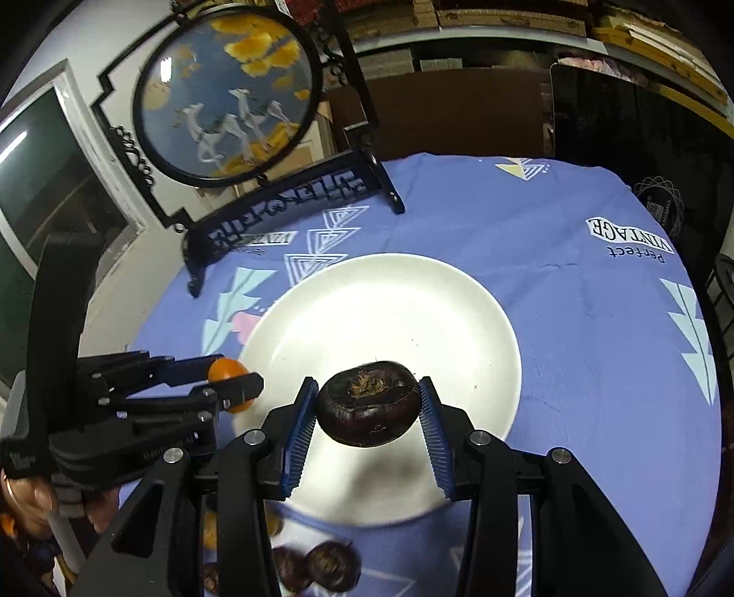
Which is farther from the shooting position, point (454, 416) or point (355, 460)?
point (355, 460)

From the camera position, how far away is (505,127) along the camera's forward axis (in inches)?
30.05

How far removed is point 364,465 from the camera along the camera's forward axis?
7.85 inches

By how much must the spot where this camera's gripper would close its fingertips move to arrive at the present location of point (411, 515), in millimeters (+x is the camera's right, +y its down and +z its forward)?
(26, 92, 15)

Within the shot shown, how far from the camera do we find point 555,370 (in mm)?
202

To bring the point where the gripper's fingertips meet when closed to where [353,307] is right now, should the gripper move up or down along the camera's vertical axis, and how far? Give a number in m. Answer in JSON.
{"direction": "up", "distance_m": 0.042}

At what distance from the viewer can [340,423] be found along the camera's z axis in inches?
3.93

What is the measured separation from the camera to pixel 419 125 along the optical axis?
2.890 feet

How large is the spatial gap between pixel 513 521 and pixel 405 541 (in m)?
0.169

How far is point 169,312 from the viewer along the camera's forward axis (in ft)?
1.398

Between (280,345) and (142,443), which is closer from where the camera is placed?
(142,443)

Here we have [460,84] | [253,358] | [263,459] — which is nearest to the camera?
[263,459]

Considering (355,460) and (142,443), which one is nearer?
(142,443)

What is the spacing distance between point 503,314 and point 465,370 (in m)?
0.057

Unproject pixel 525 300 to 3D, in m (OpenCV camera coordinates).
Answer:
(0.157, -0.012, 0.251)

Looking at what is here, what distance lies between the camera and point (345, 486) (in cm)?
19.0

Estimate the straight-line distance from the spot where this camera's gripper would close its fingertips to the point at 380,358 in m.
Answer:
0.127

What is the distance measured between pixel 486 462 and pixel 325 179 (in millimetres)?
449

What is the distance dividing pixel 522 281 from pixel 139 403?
328 millimetres

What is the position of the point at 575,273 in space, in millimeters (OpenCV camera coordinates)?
(226, -43, 245)

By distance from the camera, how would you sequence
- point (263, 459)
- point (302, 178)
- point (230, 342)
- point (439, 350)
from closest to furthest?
point (263, 459)
point (439, 350)
point (230, 342)
point (302, 178)

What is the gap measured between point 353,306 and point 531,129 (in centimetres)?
97.8

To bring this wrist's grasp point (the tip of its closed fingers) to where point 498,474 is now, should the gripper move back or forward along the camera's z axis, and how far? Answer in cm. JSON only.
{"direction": "back", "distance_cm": 7.1}

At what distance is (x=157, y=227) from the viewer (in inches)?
40.31

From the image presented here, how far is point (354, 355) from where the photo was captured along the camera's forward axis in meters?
0.265

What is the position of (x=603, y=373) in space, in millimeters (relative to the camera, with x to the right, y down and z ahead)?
(207, 54, 181)

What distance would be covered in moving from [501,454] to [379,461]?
0.156 m
